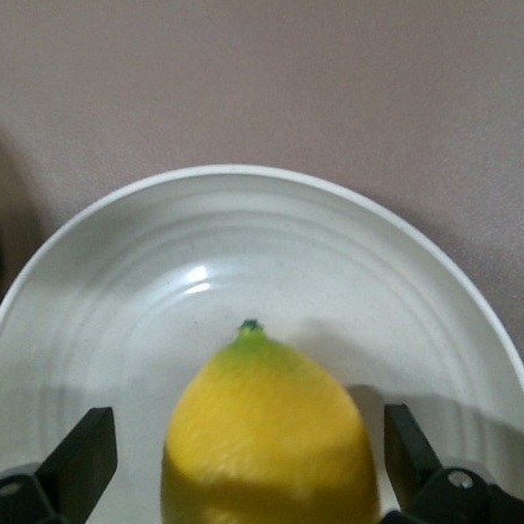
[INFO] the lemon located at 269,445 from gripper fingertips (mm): 49
